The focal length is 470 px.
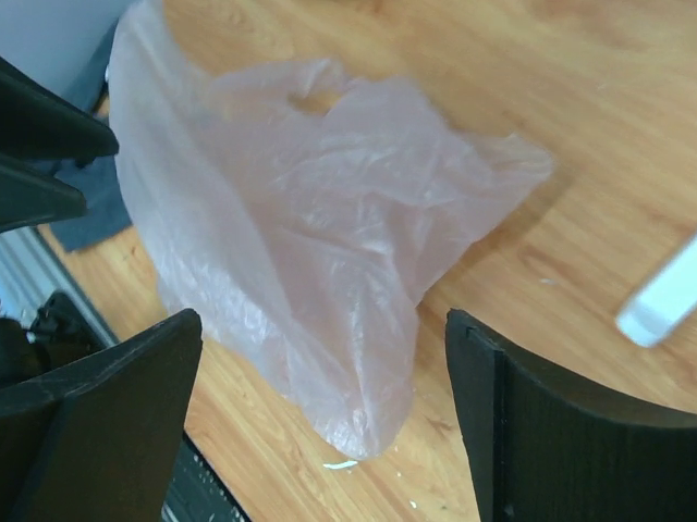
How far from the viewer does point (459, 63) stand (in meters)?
0.422

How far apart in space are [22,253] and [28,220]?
0.520 meters

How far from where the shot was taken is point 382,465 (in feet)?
1.349

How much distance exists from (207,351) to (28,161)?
29.8 centimetres

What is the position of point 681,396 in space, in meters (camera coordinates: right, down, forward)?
(0.238, 0.097, 0.336)

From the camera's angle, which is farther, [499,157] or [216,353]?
[216,353]

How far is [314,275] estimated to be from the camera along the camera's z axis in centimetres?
33.6

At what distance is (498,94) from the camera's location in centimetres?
40.6

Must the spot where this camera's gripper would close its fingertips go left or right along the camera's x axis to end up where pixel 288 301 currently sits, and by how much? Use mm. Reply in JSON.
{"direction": "left", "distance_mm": 34}

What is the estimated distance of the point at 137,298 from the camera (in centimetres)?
53.6

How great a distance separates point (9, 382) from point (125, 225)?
0.205 meters

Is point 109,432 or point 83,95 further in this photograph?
point 83,95

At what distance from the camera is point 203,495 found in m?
0.475

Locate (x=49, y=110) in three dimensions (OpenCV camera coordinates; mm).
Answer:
(-139, -70, 213)

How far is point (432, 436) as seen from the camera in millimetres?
398

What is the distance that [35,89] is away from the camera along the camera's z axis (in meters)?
0.209

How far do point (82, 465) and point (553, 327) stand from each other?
0.359 m

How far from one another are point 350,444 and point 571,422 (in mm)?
280

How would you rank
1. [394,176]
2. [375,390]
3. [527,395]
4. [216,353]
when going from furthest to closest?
[216,353] → [394,176] → [375,390] → [527,395]

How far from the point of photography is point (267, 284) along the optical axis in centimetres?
32.8

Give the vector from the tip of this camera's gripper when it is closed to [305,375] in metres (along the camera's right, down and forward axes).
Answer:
(-0.021, 0.061, 0.175)

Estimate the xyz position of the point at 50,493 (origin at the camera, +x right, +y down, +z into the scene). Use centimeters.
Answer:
(-4.6, 3.6, 7.1)

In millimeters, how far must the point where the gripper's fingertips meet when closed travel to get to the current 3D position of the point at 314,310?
181

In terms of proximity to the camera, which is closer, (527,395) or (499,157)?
(527,395)

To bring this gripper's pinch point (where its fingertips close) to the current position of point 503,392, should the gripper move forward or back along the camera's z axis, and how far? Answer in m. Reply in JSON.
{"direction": "back", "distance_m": 0.052}

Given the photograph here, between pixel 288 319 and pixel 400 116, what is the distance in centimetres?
17.6

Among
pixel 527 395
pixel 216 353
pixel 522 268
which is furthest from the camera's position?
pixel 216 353
